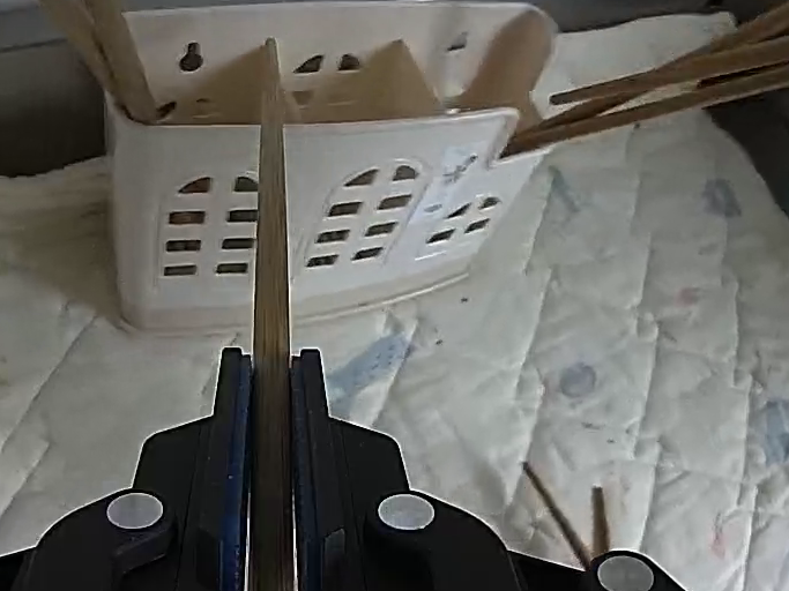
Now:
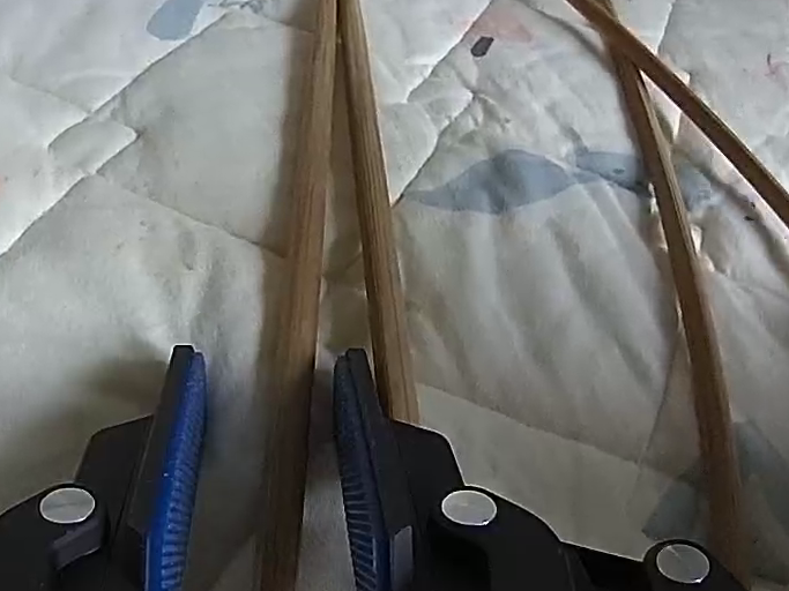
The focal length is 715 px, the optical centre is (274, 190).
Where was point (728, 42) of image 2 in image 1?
[689, 515]
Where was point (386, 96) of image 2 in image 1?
out of view
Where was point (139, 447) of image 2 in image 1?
on the gripper
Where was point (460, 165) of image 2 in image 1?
out of view
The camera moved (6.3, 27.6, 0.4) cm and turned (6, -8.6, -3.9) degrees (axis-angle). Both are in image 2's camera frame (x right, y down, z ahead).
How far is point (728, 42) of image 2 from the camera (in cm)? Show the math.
In image 1: (689, 515)
Lens distortion: too large to triangulate
Depth by eye ≈ 24.2 cm
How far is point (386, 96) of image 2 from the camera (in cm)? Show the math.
In image 1: out of view, so can't triangulate
Depth by eye ≈ 18.9 cm
